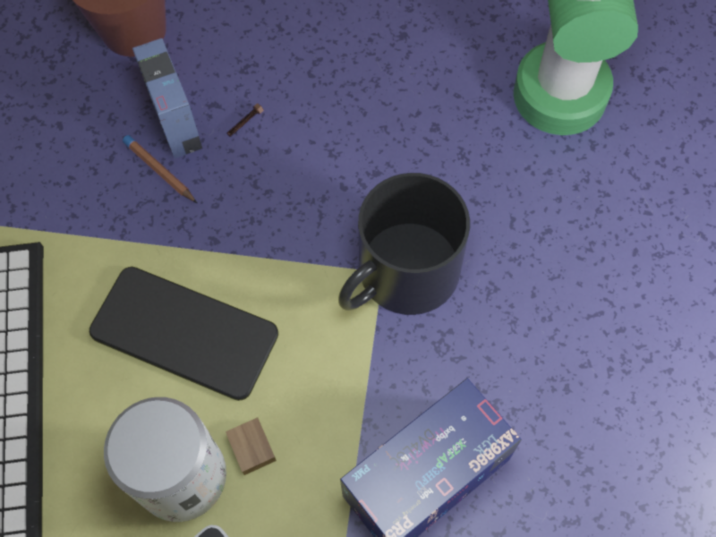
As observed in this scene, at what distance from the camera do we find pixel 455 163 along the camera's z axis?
0.899 m

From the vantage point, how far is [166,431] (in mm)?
686

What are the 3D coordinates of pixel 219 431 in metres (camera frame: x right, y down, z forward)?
(-0.115, 0.136, 0.798)

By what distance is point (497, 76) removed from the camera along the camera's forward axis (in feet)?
3.077

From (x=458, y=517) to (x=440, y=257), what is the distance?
0.228m

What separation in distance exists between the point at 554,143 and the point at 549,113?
0.036 m

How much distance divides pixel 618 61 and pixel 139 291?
51.3 cm

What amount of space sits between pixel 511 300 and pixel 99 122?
0.428 metres

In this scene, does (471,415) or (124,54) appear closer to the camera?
(471,415)

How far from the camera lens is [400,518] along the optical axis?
0.696 metres

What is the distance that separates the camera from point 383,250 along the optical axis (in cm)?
85.9

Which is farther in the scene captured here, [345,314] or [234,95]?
[234,95]

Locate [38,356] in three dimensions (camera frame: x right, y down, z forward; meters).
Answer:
(-0.272, 0.075, 0.814)

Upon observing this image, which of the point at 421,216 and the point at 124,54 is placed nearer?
the point at 421,216

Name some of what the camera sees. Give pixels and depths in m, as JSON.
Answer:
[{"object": "box", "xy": [430, 464], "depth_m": 0.712}, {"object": "block", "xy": [251, 446], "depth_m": 0.777}]

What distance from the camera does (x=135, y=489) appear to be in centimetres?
67.0

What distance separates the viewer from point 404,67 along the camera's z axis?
0.943 meters

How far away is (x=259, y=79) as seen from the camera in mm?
940
